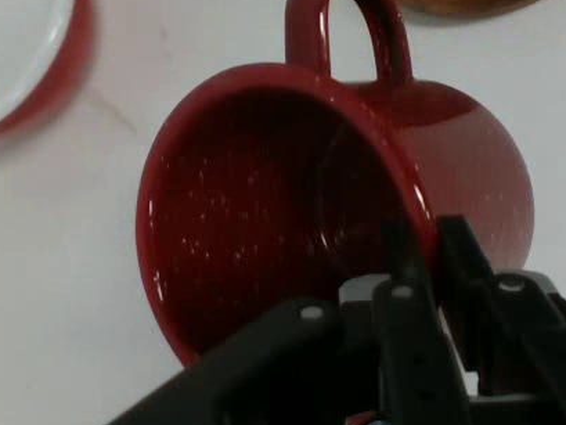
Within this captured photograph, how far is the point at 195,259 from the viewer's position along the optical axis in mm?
241

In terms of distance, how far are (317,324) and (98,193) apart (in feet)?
0.927

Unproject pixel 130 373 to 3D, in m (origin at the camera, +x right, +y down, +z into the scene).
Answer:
(-0.069, 0.072, 0.385)

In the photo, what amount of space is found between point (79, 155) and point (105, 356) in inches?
3.84

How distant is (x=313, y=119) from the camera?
252mm

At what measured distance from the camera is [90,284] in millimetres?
398

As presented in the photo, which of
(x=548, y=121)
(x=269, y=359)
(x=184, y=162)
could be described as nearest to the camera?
(x=269, y=359)

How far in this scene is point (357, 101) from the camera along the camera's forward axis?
0.187m

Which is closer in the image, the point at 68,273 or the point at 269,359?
the point at 269,359

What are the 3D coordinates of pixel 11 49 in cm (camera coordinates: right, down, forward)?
(-13.8, -8.4, 42.7)

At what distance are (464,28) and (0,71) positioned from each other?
232 millimetres

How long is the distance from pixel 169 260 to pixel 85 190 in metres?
0.185

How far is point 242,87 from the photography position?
0.203m

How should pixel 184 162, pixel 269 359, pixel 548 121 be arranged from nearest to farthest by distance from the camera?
pixel 269 359, pixel 184 162, pixel 548 121

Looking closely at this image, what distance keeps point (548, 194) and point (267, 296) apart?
0.145 m

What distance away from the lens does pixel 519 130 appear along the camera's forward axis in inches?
13.68

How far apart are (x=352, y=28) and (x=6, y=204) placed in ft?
0.629

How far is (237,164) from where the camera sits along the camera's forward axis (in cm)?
24.5

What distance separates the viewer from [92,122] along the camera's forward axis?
0.410 metres

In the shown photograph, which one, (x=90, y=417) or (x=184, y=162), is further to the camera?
(x=90, y=417)

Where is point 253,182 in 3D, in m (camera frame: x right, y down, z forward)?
(-0.009, -0.009, 0.253)

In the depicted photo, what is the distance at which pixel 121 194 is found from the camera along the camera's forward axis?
400 millimetres
